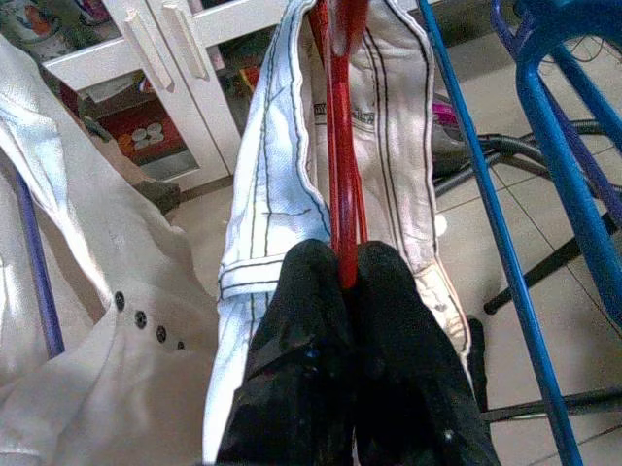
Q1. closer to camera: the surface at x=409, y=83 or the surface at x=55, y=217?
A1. the surface at x=409, y=83

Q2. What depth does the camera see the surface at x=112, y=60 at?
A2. about 0.69 metres

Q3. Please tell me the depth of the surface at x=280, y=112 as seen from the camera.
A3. about 0.15 metres

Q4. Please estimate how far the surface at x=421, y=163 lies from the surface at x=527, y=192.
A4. about 0.87 metres

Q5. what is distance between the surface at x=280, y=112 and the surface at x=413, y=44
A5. about 0.07 metres

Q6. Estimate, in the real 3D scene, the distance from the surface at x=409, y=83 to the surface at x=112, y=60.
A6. about 0.69 metres

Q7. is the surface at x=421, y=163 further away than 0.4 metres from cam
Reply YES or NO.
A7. NO

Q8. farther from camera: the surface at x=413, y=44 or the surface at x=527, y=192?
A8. the surface at x=527, y=192

